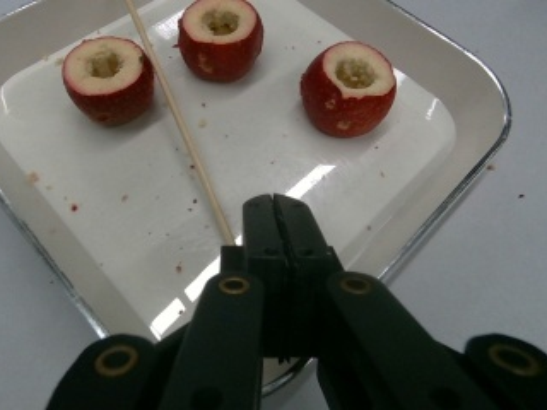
If you had to point to where the tray at (94, 187) isn't, would you point left or right of centre?
Right
Suppose a sheet of paper hides the photo's right half. Would most of the tray at (94, 187) be hidden?
No
